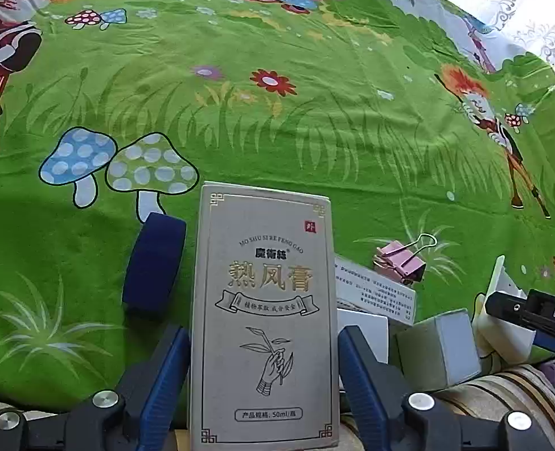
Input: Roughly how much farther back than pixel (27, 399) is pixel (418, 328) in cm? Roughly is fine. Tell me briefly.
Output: About 7cm.
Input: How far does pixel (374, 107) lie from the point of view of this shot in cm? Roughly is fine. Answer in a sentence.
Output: That's 32cm.
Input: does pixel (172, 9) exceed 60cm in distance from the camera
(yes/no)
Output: No
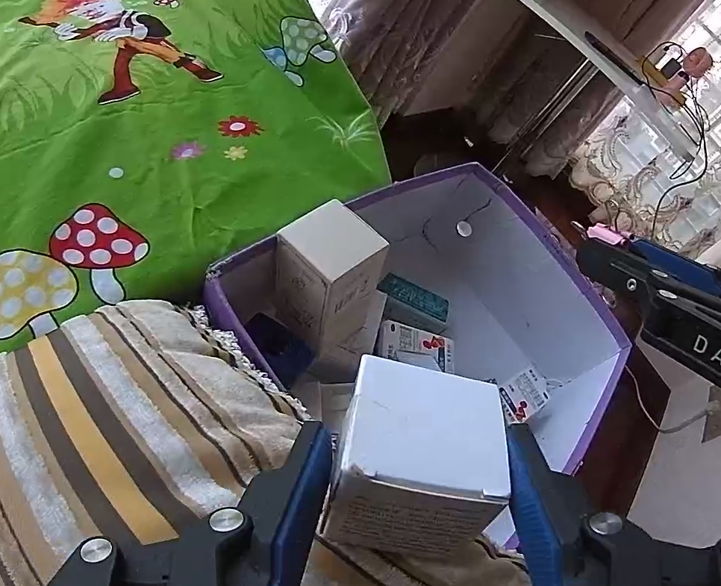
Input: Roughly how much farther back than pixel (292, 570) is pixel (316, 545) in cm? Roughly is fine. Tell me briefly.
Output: About 4cm.
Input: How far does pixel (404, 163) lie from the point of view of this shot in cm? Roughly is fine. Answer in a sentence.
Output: That's 143cm.
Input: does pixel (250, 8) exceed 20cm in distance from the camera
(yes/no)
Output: Yes
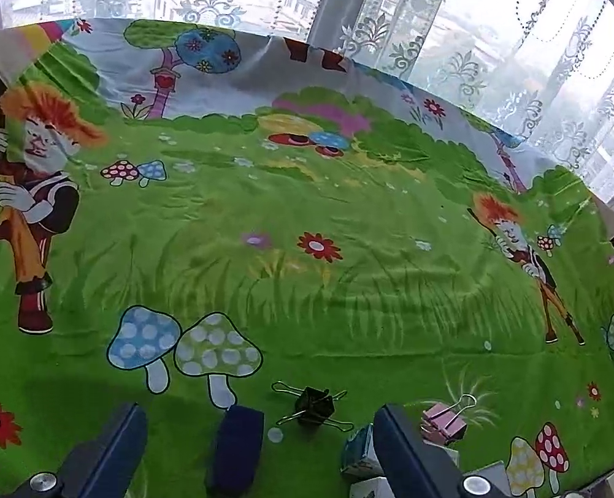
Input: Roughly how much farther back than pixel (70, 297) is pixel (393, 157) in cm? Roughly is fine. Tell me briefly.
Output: About 28cm.
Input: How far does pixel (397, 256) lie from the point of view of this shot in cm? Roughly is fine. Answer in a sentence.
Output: That's 36cm.
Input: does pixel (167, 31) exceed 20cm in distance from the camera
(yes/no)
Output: Yes
